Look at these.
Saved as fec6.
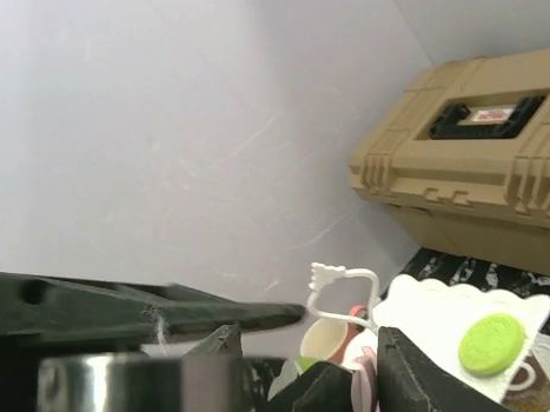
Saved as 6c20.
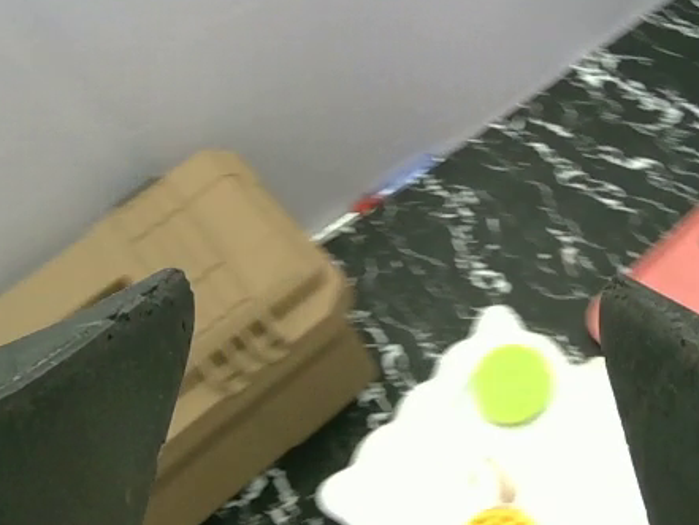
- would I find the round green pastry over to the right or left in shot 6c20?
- Right
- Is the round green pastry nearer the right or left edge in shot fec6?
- Right
